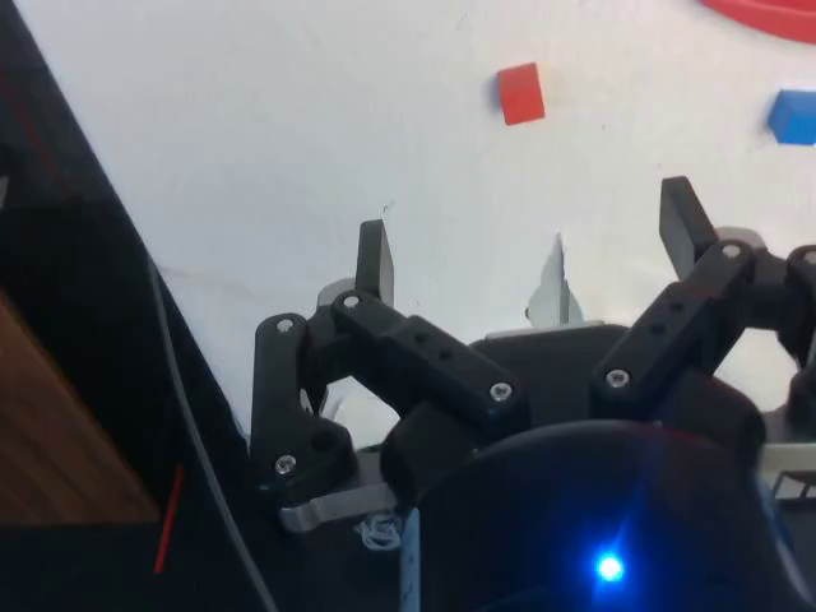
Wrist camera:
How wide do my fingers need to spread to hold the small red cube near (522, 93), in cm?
A gripper closing on the small red cube near (522, 93) needs an opening of about 2.9cm.

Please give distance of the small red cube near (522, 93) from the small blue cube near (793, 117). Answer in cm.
The small blue cube near (793, 117) lies at a distance from the small red cube near (522, 93) of about 20.1cm.

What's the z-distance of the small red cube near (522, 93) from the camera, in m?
The small red cube near (522, 93) sits 0.556m from the camera.

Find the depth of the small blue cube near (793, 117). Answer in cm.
In this image, the depth of the small blue cube near (793, 117) is roughly 57.1cm.

